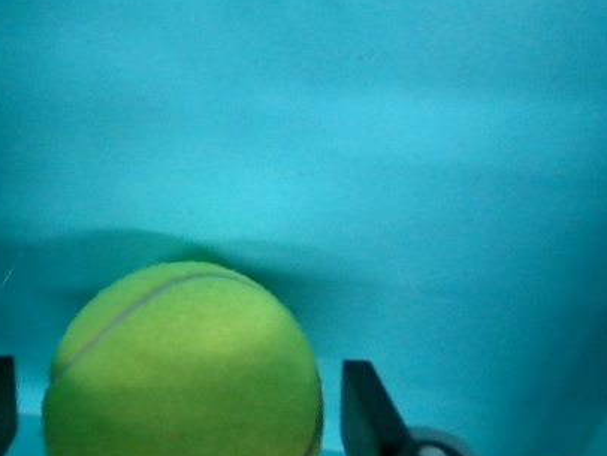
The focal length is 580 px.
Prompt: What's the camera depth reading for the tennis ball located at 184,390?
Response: 12.9 centimetres.

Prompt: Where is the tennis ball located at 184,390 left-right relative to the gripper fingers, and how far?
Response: Right by 0.2 centimetres.

